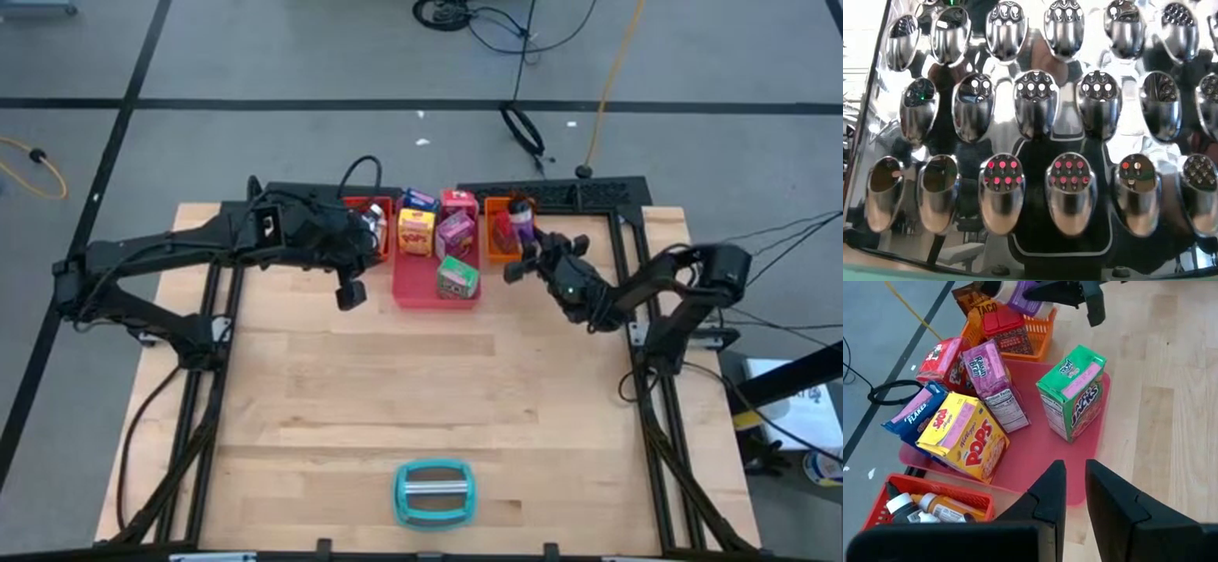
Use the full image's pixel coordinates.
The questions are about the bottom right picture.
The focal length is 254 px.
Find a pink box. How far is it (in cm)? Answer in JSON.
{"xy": [996, 382], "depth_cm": 28.6}
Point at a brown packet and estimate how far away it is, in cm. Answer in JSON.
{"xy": [972, 297], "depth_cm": 38.8}
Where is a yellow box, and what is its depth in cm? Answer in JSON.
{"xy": [965, 433], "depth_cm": 27.4}
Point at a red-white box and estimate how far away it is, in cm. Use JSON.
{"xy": [941, 359], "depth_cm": 31.3}
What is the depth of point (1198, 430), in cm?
35.5
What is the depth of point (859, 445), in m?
1.409
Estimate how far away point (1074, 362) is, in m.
0.285
